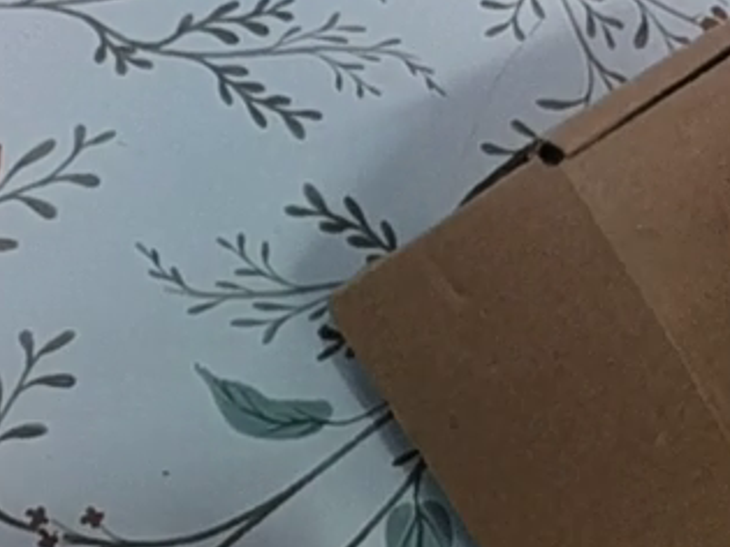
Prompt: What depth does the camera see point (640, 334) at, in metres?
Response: about 0.125 metres

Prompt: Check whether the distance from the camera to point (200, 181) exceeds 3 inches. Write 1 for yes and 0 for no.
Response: 1

